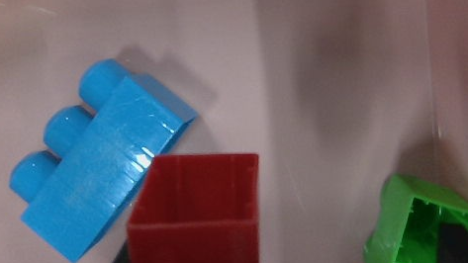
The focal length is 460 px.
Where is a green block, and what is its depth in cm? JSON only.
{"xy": [400, 252], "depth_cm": 20.5}
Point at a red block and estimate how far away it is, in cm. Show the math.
Location: (191, 257)
Opposite edges: (128, 230), (257, 230)
Size in the image = 257 - 128 = 129 px
True size: about 3.3 cm
Distance from the camera = focal length * true size / size in the image = 460 * 3.3 / 129 = 11.8 cm
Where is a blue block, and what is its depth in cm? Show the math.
Location: (76, 186)
Opposite edges: (35, 231), (153, 78)
Size in the image = sqrt((153 - 35)^2 + (231 - 78)^2) = 193 px
True size: about 9.8 cm
Distance from the camera = focal length * true size / size in the image = 460 * 9.8 / 193 = 23.4 cm
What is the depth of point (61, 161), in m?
0.233
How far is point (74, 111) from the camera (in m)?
0.246
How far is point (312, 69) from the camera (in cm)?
25.5
